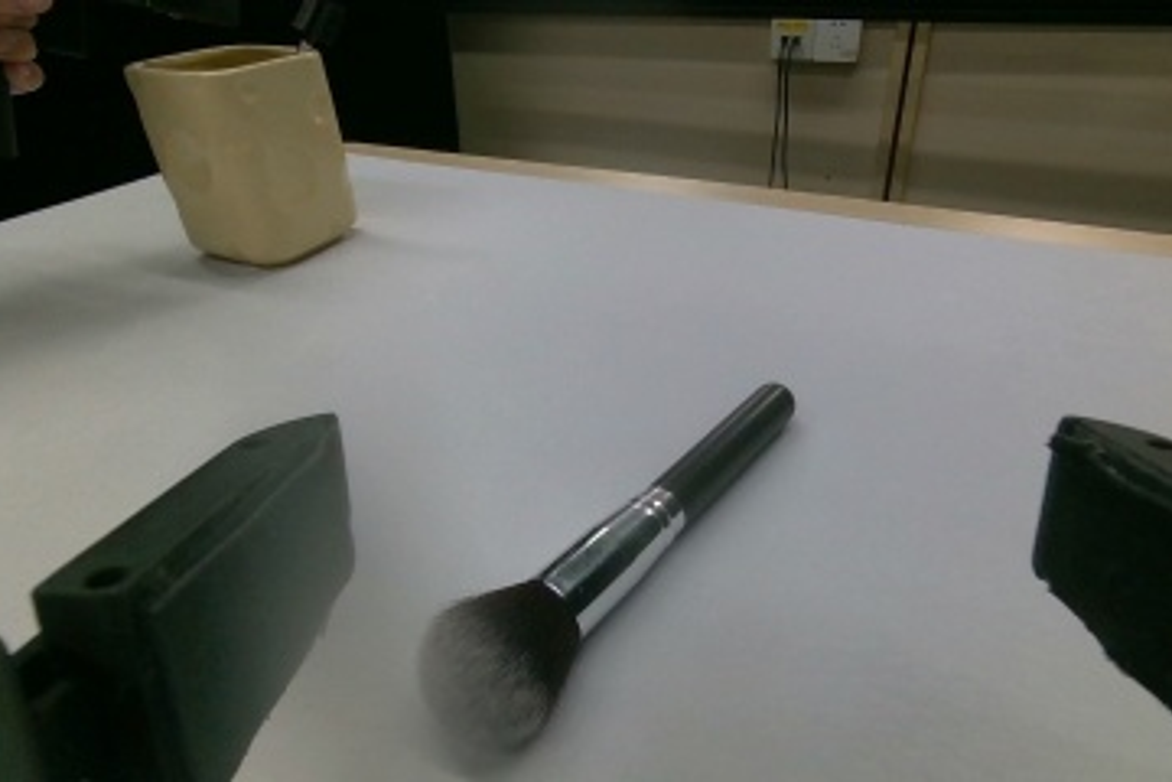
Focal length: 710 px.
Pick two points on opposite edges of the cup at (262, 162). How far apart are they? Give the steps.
True span: about 13.7 cm
Edge pixels: (225, 46), (295, 260)
Span in pixels = sqrt((295 - 225)^2 + (260 - 46)^2) = 225 px
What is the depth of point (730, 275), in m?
0.385
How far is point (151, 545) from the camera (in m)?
0.061
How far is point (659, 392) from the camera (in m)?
0.291
